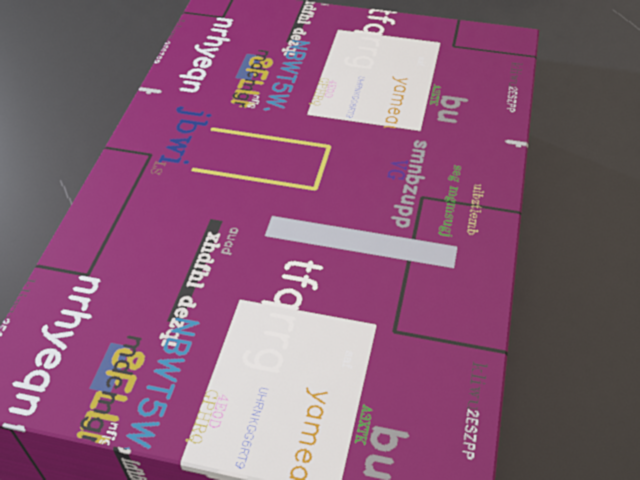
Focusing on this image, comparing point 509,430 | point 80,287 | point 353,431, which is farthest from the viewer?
point 509,430

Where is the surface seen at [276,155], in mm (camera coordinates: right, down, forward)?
(-16, -32, 302)

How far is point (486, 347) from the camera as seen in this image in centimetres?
24.7

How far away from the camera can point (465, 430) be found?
22.9cm

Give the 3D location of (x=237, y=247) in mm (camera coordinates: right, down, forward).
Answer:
(-28, 3, 274)

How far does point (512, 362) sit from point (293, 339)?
4.10 inches

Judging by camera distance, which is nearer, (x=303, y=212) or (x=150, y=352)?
(x=150, y=352)

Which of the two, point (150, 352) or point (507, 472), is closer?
point (150, 352)

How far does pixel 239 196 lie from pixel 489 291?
0.094 m

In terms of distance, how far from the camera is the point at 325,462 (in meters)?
0.223

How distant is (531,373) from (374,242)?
8.7 centimetres

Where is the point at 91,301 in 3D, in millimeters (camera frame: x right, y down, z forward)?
(-74, 20, 260)

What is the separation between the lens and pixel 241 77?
0.332 m

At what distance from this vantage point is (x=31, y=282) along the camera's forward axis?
26.5cm

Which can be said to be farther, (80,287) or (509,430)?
(509,430)

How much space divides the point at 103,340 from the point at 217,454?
0.178ft

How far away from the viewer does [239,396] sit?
9.33 inches

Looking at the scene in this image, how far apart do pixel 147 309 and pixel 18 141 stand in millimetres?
181

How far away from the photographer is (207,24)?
0.356m

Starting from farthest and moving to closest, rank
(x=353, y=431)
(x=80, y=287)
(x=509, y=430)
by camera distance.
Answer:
(x=509, y=430)
(x=80, y=287)
(x=353, y=431)

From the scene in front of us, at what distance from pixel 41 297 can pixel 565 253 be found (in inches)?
8.39

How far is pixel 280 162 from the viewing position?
30.0 centimetres

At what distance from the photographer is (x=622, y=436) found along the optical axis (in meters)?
0.290
